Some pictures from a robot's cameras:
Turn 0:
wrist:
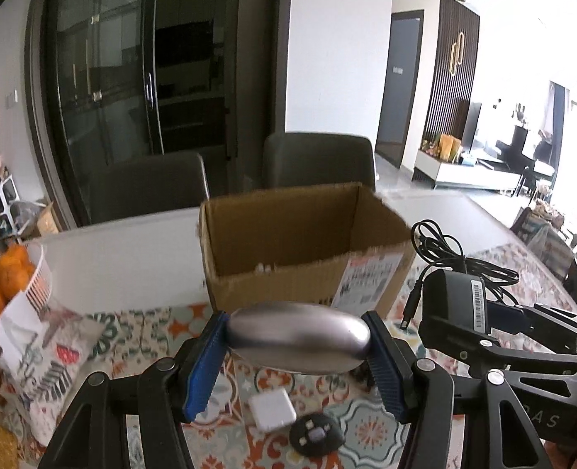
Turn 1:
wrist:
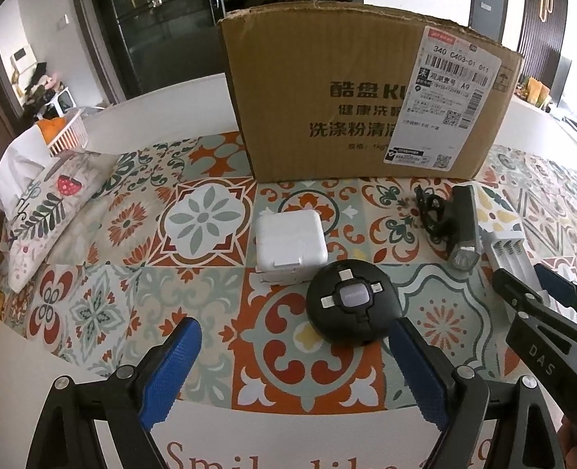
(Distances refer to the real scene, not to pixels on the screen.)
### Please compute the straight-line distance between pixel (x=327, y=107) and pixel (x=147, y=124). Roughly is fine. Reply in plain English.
Pixel (x=147, y=124) lies at a distance from pixel (x=327, y=107) of about 14 inches.

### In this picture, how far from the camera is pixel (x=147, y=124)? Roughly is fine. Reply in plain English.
From the look of it, pixel (x=147, y=124) is 15 inches from the camera.

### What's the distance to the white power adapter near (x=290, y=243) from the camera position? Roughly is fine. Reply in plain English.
The camera sees the white power adapter near (x=290, y=243) at a depth of 6 inches.

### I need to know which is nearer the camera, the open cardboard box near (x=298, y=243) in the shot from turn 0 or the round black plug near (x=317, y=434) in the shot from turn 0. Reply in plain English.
Of the round black plug near (x=317, y=434) in the shot from turn 0 and the open cardboard box near (x=298, y=243) in the shot from turn 0, the one nearer the lens is the round black plug.

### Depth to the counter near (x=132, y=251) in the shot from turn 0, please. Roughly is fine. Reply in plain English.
Seen from the camera, the counter near (x=132, y=251) in the shot from turn 0 lies at a depth of 18 inches.

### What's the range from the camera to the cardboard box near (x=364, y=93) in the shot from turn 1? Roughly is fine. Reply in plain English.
Relative to the camera, the cardboard box near (x=364, y=93) in the shot from turn 1 sits at a depth of 6 inches.

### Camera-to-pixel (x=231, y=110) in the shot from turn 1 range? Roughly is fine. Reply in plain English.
The camera depth at pixel (x=231, y=110) in the shot from turn 1 is 14 inches.

